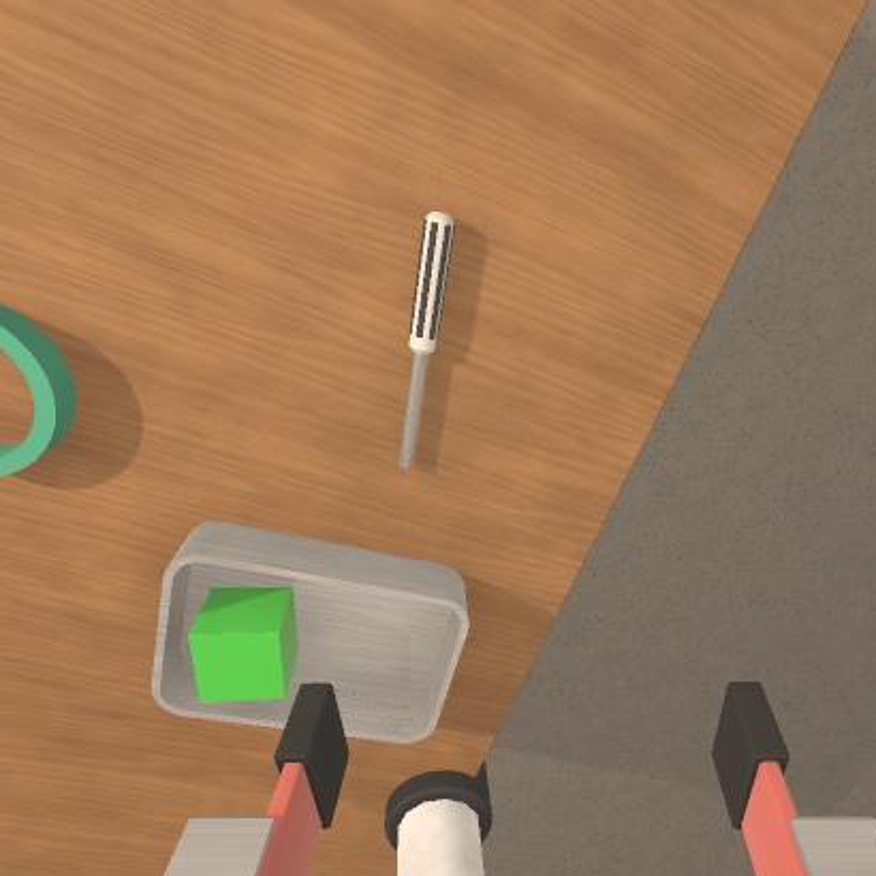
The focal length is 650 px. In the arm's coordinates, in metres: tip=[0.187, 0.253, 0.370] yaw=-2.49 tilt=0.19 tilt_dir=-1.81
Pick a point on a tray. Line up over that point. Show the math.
Tray: at (336, 629)
Spot straight below the gripper: (450, 361)
Offset right in the image ≈ -0.092 m
Offset up in the image ≈ -0.186 m
Image right, in the arm's axes = (cos(yaw), sin(yaw)) = (cos(-2.49), sin(-2.49)) = (-0.795, -0.606)
Image up, in the arm's axes = (-sin(yaw), cos(yaw)) = (0.606, -0.795)
Move = offset right × image right + offset up × image up = -0.092 × (-0.795, -0.606) + (-0.186) × (0.606, -0.795) = (-0.040, 0.204) m
Target = tip + move = (0.187, 0.253) + (-0.040, 0.204) = (0.147, 0.457) m
Length of the move = √((-0.040)² + 0.204²) = 0.208 m
Lined up to begin with (within 0.02 m)? 0.208 ≥ 0.02, so no
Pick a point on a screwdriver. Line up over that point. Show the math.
Screwdriver: at (426, 315)
Spot straight below the gripper: (450, 361)
Offset right in the image ≈ -0.012 m
Offset up in the image ≈ 0.030 m
Image right, in the arm's axes = (cos(yaw), sin(yaw)) = (cos(-2.49), sin(-2.49)) = (-0.795, -0.606)
Image up, in the arm's axes = (-sin(yaw), cos(yaw)) = (0.606, -0.795)
Move = offset right × image right + offset up × image up = -0.012 × (-0.795, -0.606) + 0.030 × (0.606, -0.795) = (0.028, -0.017) m
Target = tip + move = (0.187, 0.253) + (0.028, -0.017) = (0.215, 0.236) m
Length of the move = √(0.028² + (-0.017)²) = 0.033 m
Lined up to begin with (within 0.02 m)? 0.033 ≥ 0.02, so no
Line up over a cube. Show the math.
Cube: at (244, 644)
Spot straight below the gripper: (450, 361)
Offset right in the image ≈ -0.137 m
Offset up in the image ≈ -0.153 m
Image right, in the arm's axes = (cos(yaw), sin(yaw)) = (cos(-2.49), sin(-2.49)) = (-0.795, -0.606)
Image up, in the arm's axes = (-sin(yaw), cos(yaw)) = (0.606, -0.795)
Move = offset right × image right + offset up × image up = -0.137 × (-0.795, -0.606) + (-0.153) × (0.606, -0.795) = (0.016, 0.205) m
Target = tip + move = (0.187, 0.253) + (0.016, 0.205) = (0.203, 0.458) m
Length of the move = √(0.016² + 0.205²) = 0.206 m
Lined up to begin with (within 0.02 m)? 0.206 ≥ 0.02, so no
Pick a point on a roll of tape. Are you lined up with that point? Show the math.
Roll of tape: at (37, 368)
Spot straight below the gripper: (450, 361)
Offset right in the image ≈ -0.218 m
Offset up in the image ≈ 0.013 m
Image right, in the arm's axes = (cos(yaw), sin(yaw)) = (cos(-2.49), sin(-2.49)) = (-0.795, -0.606)
Image up, in the arm's axes = (-sin(yaw), cos(yaw)) = (0.606, -0.795)
Move = offset right × image right + offset up × image up = -0.218 × (-0.795, -0.606) + 0.013 × (0.606, -0.795) = (0.181, 0.122) m
Target = tip + move = (0.187, 0.253) + (0.181, 0.122) = (0.368, 0.375) m
Length of the move = √(0.181² + 0.122²) = 0.218 m
Lined up (within 0.02 m)? 0.218 ≥ 0.02, so no
